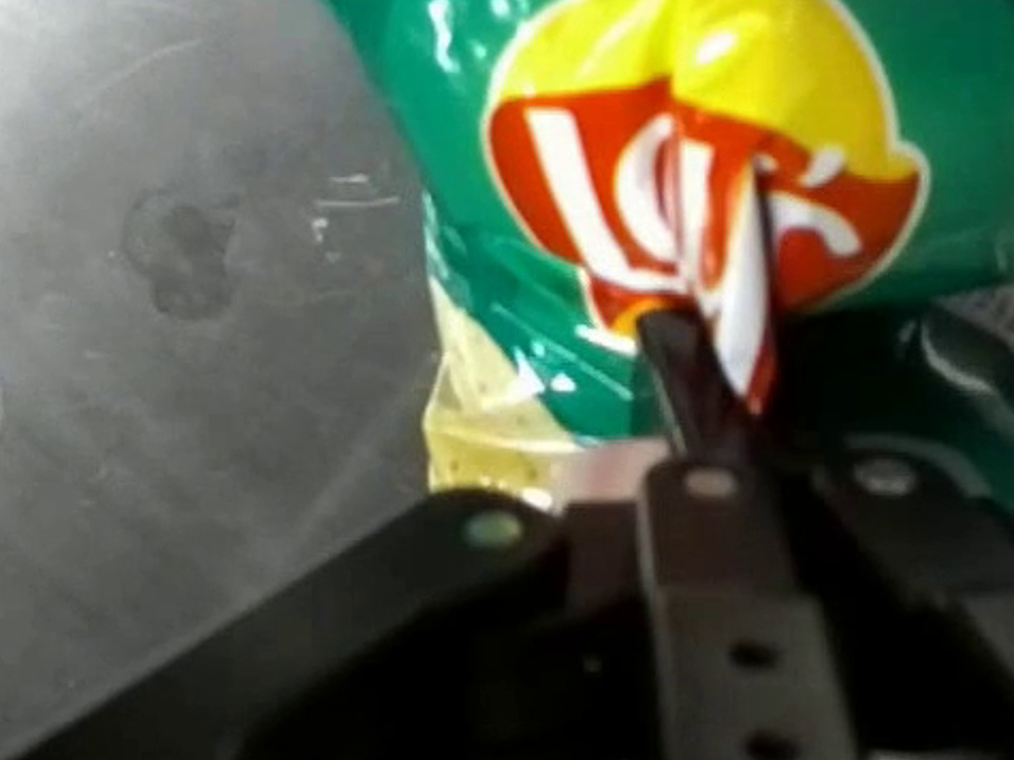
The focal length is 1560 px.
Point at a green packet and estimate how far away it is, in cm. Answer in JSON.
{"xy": [807, 54], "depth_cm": 13.9}
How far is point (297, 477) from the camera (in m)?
0.277
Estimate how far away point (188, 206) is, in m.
0.258
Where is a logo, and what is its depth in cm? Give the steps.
Location: (703, 161)
Endpoints: (573, 263), (869, 46)
Apparent size = sqrt((869 - 573)^2 + (263 - 46)^2) = 367 px
True size: about 3.5 cm
Depth = focal length * true size / apparent size = 1560 * 3.5 / 367 = 14.9 cm
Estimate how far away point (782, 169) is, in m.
0.142
